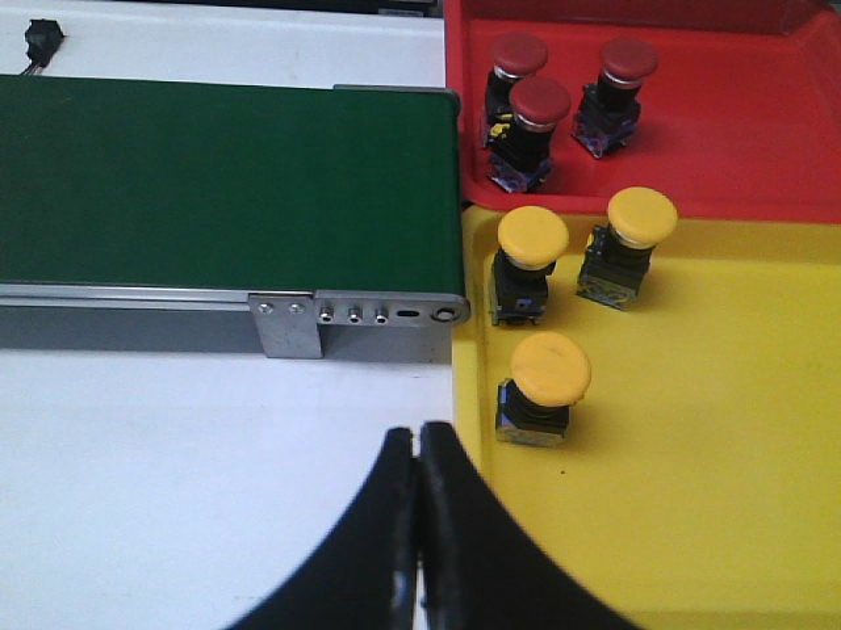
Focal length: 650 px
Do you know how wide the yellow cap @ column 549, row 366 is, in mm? 37
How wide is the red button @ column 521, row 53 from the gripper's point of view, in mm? 35
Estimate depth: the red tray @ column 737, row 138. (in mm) 492
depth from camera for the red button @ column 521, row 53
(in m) 0.417
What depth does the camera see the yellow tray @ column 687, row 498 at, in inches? 13.6
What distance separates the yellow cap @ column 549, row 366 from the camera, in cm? 30.3
